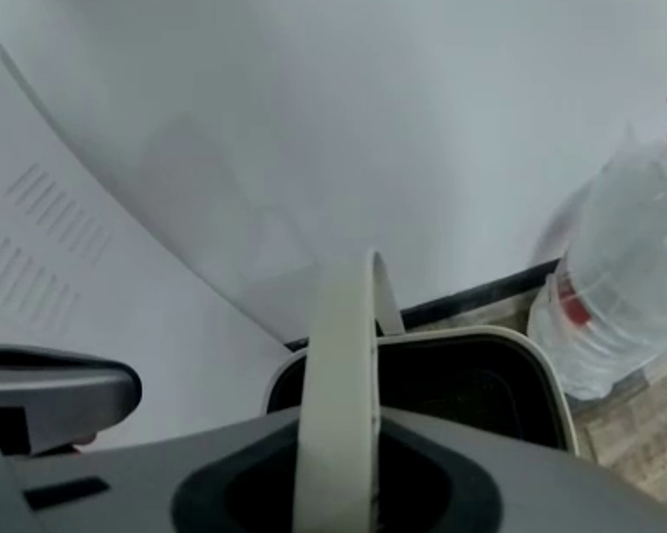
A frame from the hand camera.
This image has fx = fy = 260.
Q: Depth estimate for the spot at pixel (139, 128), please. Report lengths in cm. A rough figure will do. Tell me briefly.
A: About 22 cm.
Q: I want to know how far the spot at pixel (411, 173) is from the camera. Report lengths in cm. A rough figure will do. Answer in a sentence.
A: The spot at pixel (411, 173) sits about 32 cm away.
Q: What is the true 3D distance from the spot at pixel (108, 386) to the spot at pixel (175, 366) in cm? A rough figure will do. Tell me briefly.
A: Estimated: 24 cm.
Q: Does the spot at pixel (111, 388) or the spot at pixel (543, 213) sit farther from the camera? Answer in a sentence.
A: The spot at pixel (543, 213) is farther.
